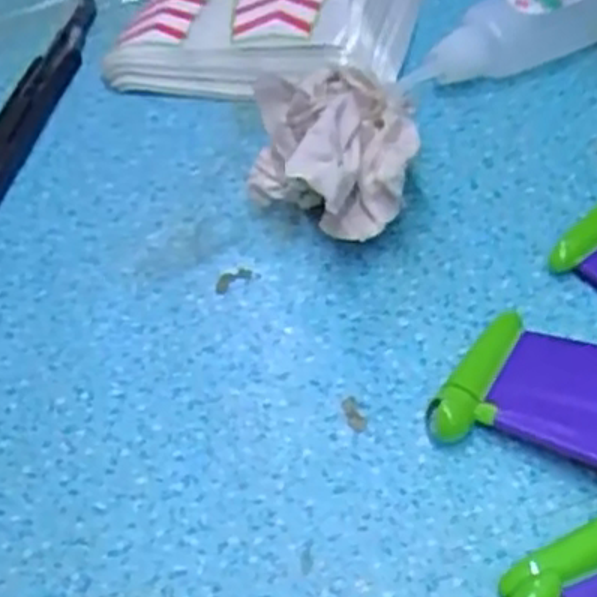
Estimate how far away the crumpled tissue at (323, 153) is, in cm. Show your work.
Opposite edges: (338, 66), (339, 240)
Physical span ≈ 5.2 cm
Apparent span = √((339 − 338)² + (240 − 66)²) = 174 px
Focal length ≈ 980 px
Distance from the camera = focal length × physical span / apparent span = 980 × 5.2 / 174 = 29.3 cm
